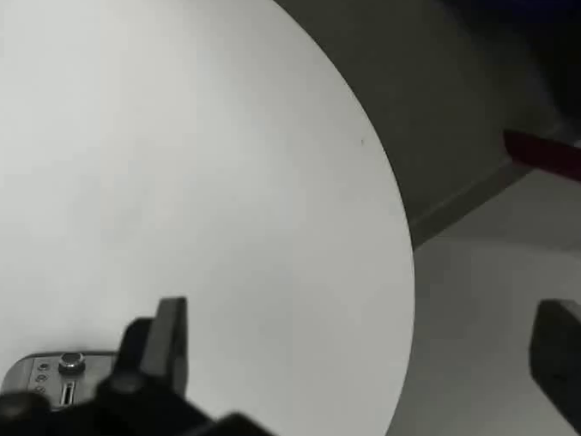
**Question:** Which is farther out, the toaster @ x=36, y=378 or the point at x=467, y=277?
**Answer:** The point at x=467, y=277 is the farther one.

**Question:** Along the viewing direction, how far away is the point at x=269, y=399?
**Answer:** I'd say 71 cm.

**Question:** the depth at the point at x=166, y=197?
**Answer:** It's 63 cm away.

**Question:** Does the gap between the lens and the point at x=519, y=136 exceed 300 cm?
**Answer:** no

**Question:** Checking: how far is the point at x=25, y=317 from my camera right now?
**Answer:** 63 cm, roughly.

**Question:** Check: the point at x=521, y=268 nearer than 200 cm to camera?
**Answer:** yes

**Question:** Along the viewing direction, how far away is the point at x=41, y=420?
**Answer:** It's about 10 cm away.

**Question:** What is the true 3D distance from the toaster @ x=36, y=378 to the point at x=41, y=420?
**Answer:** Around 56 cm, point to point.

